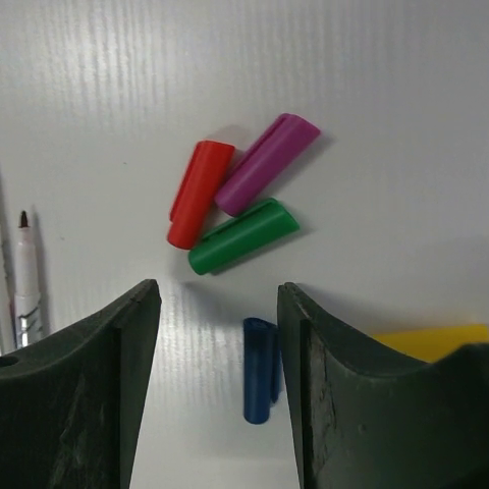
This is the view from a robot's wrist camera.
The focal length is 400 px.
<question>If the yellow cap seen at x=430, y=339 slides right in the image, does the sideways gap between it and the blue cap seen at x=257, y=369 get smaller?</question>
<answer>No</answer>
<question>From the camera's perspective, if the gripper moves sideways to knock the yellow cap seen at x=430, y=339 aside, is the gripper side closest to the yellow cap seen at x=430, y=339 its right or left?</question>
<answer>Right</answer>
